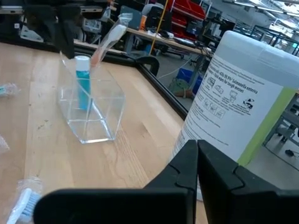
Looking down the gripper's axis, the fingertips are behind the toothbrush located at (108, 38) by 253 mm.
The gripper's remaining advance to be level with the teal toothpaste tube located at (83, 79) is 220 mm.
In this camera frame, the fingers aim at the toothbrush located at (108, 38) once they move up.
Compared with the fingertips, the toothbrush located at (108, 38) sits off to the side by 122 mm to the left.
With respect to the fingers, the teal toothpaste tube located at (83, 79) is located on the left.
